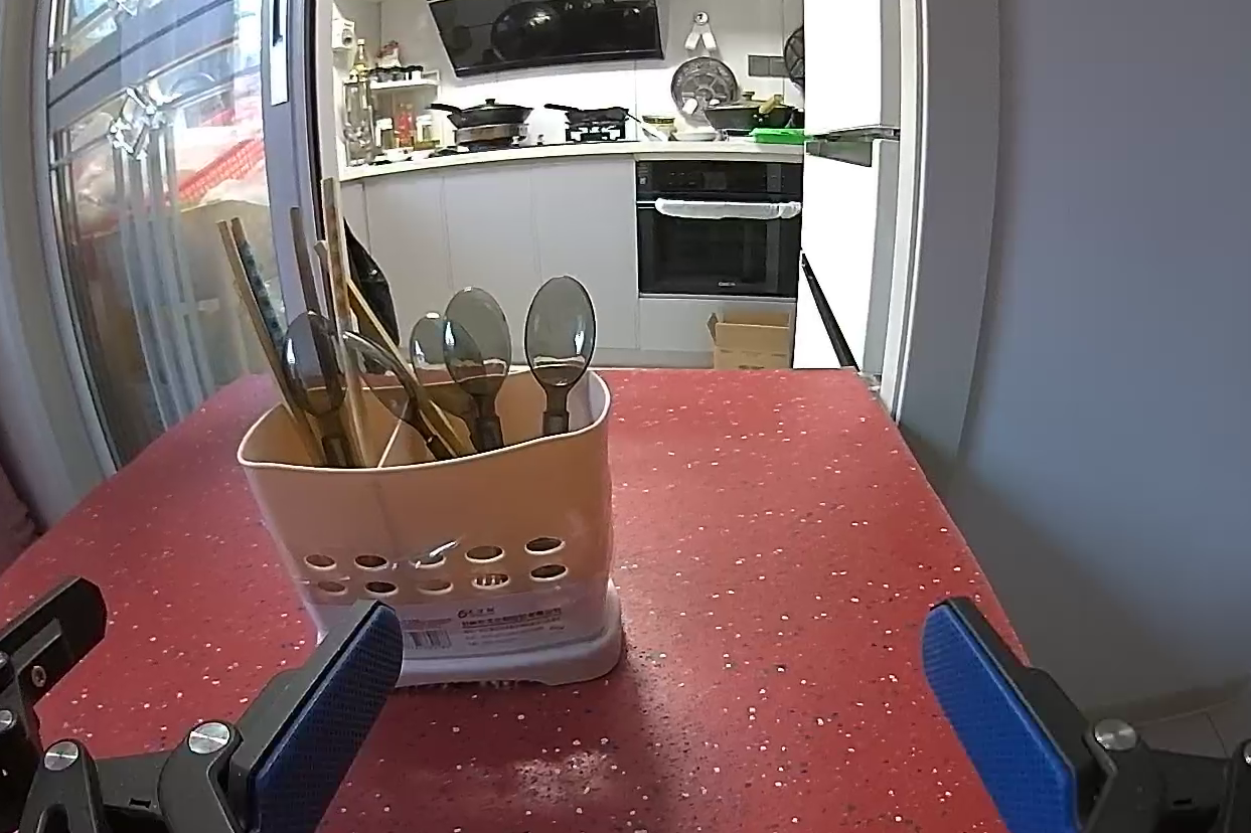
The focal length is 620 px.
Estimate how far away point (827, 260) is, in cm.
98.6
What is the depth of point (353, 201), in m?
2.010
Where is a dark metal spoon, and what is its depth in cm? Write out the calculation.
Pixel: (562, 325)
Opposite edges: (526, 356), (592, 356)
Size in pixels = 592 − 526 = 66 px
Physical size ≈ 3.0 cm
Depth = focal length × physical size ÷ size in pixels = 620 × 3.0 ÷ 66 = 28.2 cm
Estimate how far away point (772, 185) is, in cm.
184.0
